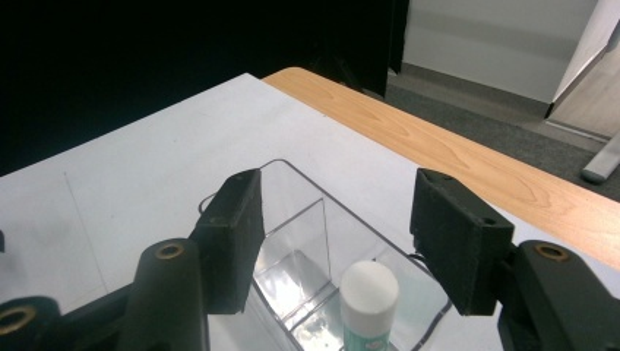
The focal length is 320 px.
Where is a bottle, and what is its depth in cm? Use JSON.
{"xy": [370, 297], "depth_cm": 13.7}
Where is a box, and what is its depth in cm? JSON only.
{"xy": [307, 242], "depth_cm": 20.1}
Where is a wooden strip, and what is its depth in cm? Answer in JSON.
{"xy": [452, 157], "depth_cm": 36.5}
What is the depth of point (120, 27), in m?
0.693
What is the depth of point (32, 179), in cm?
37.3
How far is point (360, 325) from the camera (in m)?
0.139
